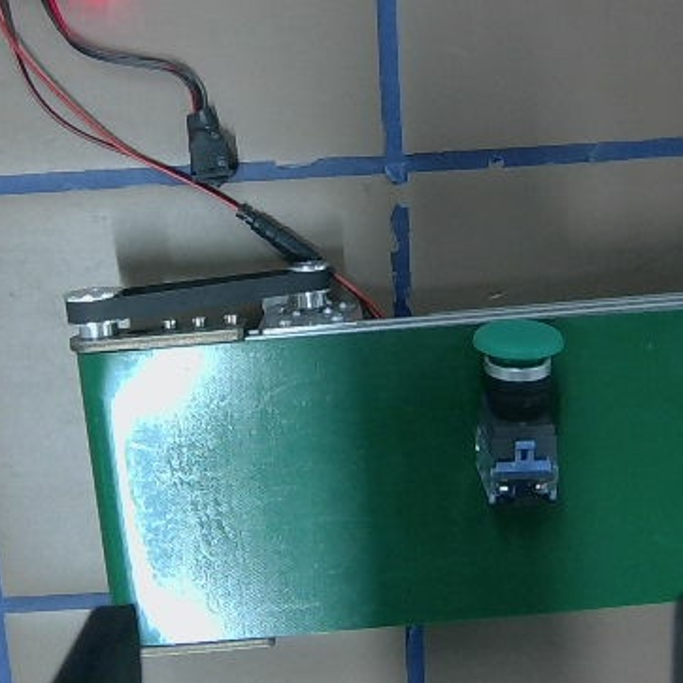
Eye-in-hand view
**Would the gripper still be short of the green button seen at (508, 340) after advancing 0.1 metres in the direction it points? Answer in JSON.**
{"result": true}

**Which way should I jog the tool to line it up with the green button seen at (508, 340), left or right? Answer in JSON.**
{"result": "right"}

